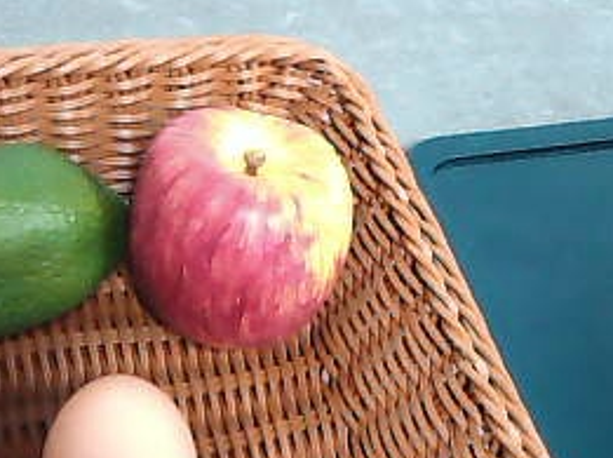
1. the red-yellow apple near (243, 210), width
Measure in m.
My estimate is 0.068 m.
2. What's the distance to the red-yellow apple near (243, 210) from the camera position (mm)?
Roughly 313 mm.
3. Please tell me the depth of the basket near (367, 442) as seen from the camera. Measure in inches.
Roughly 13.8 in.
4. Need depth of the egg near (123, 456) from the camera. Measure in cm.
29.0 cm from the camera.
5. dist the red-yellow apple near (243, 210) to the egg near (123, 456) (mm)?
Just about 79 mm.
